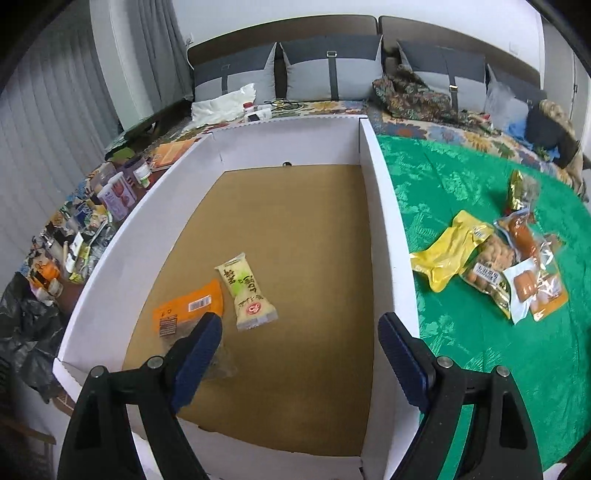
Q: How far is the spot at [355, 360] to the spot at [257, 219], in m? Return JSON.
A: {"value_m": 0.246}
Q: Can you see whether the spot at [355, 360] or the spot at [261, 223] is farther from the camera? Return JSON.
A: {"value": "spot at [261, 223]"}
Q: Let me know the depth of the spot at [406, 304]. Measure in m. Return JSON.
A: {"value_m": 0.126}
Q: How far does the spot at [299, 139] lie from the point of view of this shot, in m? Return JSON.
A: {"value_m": 0.377}
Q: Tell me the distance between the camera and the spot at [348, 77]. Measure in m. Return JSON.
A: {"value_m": 0.900}
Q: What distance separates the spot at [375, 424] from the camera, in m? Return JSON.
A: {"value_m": 0.125}
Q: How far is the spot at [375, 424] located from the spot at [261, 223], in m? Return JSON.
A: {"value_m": 0.296}
